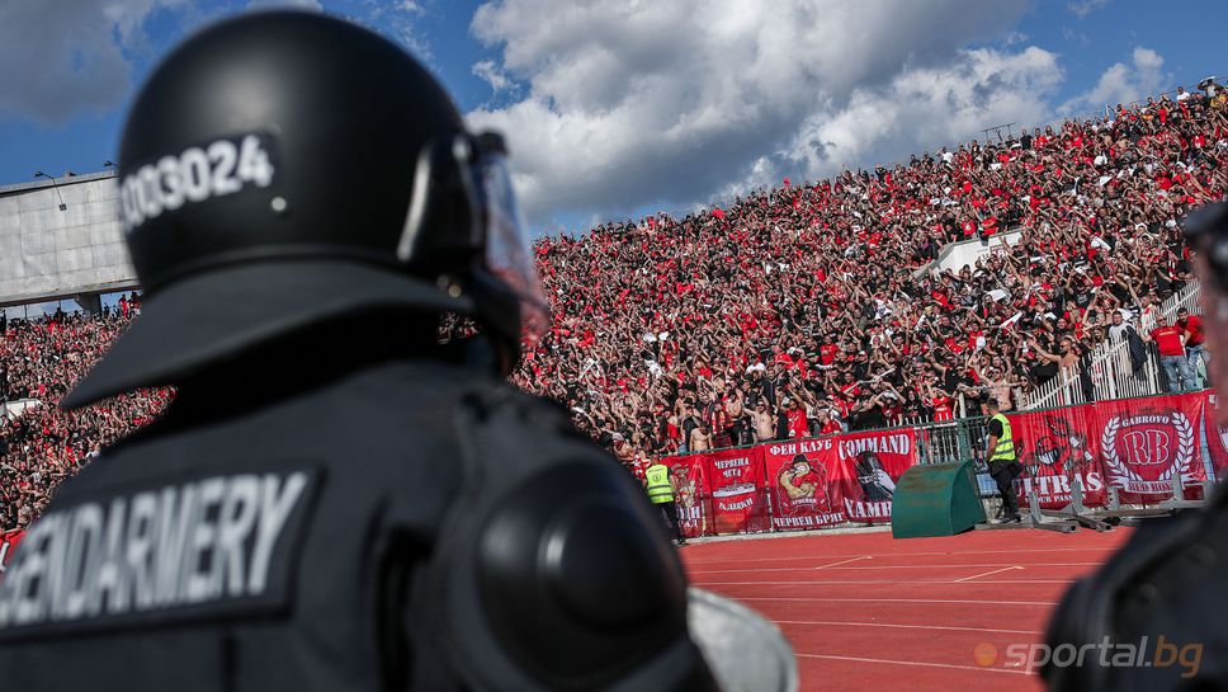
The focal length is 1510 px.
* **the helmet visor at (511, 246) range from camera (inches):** 46
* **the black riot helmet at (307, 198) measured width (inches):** 9
